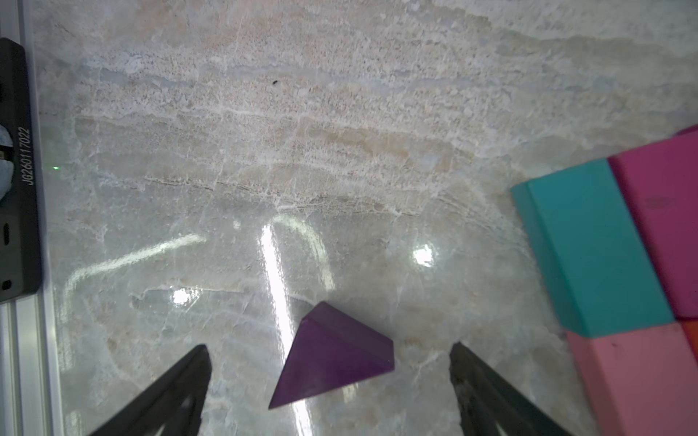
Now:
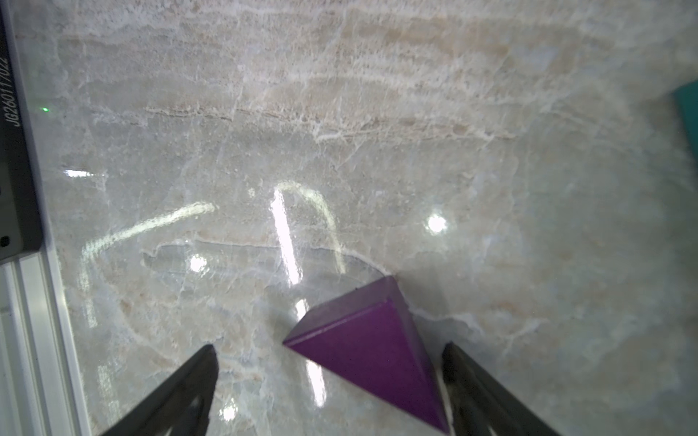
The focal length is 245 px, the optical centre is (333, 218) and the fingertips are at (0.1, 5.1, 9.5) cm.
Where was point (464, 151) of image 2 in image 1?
[382, 222]
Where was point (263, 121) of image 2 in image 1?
[237, 192]
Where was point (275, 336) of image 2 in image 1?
[240, 369]
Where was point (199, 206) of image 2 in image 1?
[183, 258]
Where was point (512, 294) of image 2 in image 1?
[419, 331]
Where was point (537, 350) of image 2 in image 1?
[438, 376]
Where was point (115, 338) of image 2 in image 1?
[99, 374]
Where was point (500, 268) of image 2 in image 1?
[409, 311]
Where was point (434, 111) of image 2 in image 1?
[361, 192]
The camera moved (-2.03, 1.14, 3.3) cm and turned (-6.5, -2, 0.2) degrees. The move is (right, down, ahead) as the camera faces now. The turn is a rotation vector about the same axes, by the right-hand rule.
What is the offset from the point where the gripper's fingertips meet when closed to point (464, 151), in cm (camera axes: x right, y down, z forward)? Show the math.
Match in image 1: (382, 222)
Lens distortion: small
Without the rotation = (382, 222) rotated by (6.5, 2, -0.2) degrees = (391, 194)
Parallax in x = 391 - 464 = -73 px
Pixels from centre = 391 - 333 = 58 px
Depth = (focal length * move right - pixels from centre * move ahead) / parallax = (245 * (-2.03) - 58 * 3.3) / (-73) = (-497.35 - 191.4) / (-73) = -688.75 / (-73) = 9.4 cm
Right of the camera ≈ 5.0 cm
Down from the camera ≈ -2.4 cm
From the fingertips = (right, down, depth) - fingertips = (5.0, -2.4, 9.4) - (0.1, 5.1, 9.5) = (4.9, -7.5, -0.1) cm
Between the fingers? no
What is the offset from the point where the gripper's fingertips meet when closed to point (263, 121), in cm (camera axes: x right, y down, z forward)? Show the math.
Match in image 1: (237, 192)
Lens distortion: small, but non-square pixels can throw off triangulation
Depth by eye ≈ 11.5 cm
Right of the camera ≈ -3.3 cm
Down from the camera ≈ -4.2 cm
From the fingertips = (right, down, depth) - fingertips = (-3.3, -4.2, 11.5) - (0.1, 5.1, 9.5) = (-3.4, -9.3, 2.0) cm
Between the fingers? no
